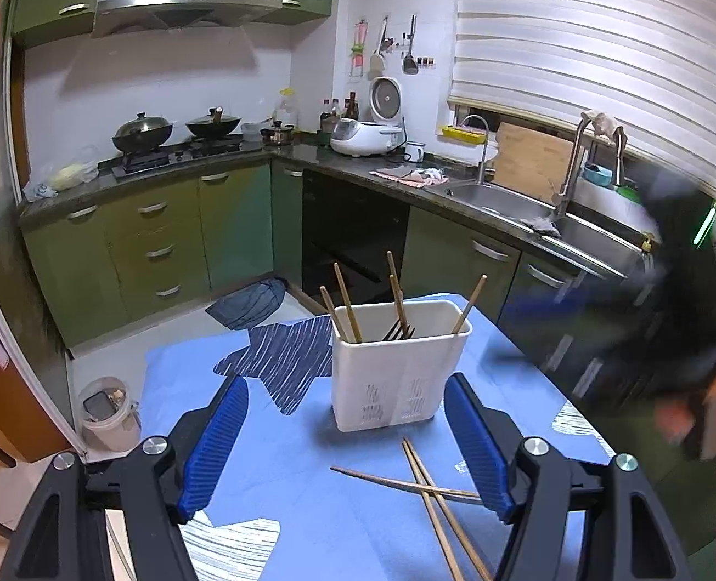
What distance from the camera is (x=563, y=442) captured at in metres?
0.38

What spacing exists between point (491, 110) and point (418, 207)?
0.74m

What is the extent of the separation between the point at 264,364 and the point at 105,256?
122.6 cm

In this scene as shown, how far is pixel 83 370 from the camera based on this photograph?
1195mm

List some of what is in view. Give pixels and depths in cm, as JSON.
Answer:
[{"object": "white utensil holder", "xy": [400, 374], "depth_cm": 34.7}, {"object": "small bin", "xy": [107, 413], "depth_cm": 89.3}, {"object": "sink", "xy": [496, 199], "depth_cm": 110.2}, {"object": "blue star-patterned tablecloth", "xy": [304, 506], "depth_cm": 30.8}]

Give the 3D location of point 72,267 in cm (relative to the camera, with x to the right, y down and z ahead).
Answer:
(-123.5, -10.4, 107.7)

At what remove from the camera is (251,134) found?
182.2cm

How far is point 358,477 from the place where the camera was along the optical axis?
34.5 centimetres

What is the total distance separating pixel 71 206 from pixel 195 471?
149.3 cm

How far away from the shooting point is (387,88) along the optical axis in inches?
57.58

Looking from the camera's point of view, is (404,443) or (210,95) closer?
(404,443)

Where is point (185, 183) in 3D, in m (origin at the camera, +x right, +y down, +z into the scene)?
(-0.771, -0.485, 1.321)

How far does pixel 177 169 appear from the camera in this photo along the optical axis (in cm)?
126.2

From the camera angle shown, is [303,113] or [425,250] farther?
[303,113]

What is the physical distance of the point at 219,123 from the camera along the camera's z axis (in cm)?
141.4

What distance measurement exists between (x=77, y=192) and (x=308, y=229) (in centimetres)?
110.0

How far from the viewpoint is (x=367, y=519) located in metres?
0.30

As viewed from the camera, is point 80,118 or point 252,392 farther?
point 80,118
